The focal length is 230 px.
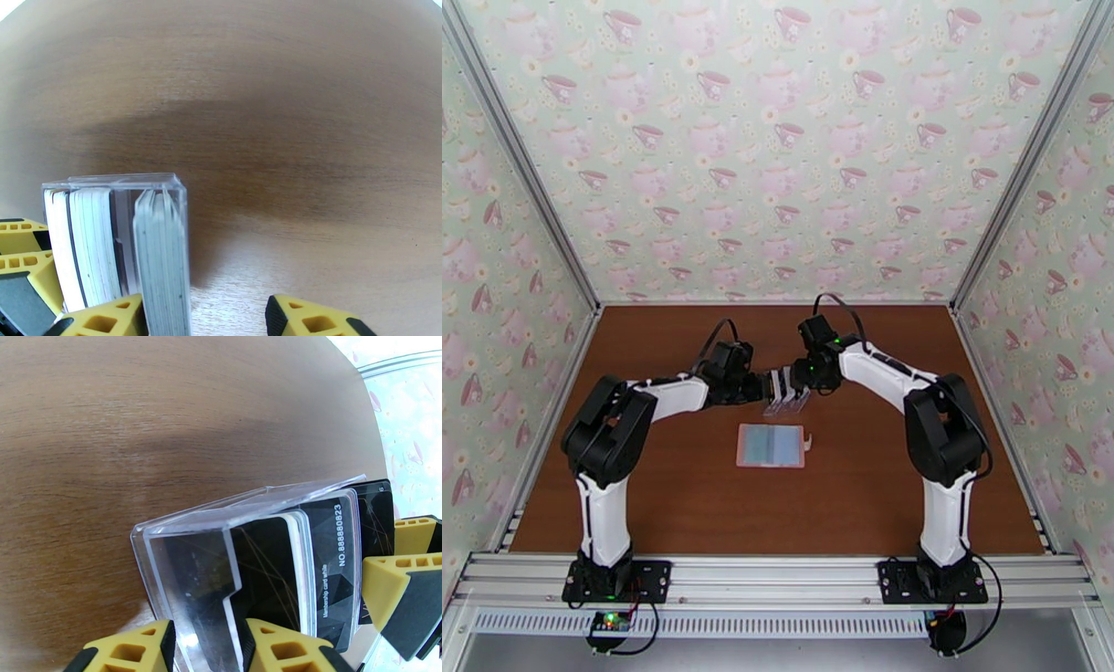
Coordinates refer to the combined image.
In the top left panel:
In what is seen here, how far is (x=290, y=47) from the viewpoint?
0.425 ft

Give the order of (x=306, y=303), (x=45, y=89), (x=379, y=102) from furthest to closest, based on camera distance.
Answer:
(x=45, y=89), (x=379, y=102), (x=306, y=303)

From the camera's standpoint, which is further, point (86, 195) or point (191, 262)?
point (191, 262)

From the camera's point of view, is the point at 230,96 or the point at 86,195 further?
the point at 230,96

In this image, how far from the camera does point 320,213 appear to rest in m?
0.136

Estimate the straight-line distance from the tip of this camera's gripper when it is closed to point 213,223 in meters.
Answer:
0.061

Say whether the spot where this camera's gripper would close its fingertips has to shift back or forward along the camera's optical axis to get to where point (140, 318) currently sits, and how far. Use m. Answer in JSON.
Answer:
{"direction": "back", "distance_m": 0.018}

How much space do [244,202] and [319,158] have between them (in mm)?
55

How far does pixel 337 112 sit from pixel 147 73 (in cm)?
13.1

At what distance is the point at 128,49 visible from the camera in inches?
5.66

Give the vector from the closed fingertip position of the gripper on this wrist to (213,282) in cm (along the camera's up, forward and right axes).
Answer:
(-1.8, 5.9, -0.5)

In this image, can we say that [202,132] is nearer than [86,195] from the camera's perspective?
No

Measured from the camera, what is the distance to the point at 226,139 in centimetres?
14.1

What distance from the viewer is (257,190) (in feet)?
0.461

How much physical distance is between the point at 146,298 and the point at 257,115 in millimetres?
116

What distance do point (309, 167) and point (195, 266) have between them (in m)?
0.098

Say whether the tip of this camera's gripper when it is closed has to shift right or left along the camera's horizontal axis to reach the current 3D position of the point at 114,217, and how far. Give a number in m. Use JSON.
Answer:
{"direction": "left", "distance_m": 0.043}

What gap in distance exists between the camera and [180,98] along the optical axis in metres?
0.142

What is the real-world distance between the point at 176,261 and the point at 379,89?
0.550 feet

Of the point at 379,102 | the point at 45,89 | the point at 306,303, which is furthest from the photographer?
the point at 45,89

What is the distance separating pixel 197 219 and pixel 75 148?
111 millimetres

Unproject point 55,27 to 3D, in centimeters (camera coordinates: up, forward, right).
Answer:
(16.9, 15.2, -17.3)

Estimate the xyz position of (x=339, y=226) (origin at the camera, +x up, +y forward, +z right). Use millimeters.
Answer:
(-29, 135, 80)

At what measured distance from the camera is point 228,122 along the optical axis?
0.458 ft

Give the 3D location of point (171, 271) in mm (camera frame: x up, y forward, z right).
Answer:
(-28, 69, -14)

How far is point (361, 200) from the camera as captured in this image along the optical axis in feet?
0.432

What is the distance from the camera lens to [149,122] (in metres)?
0.146
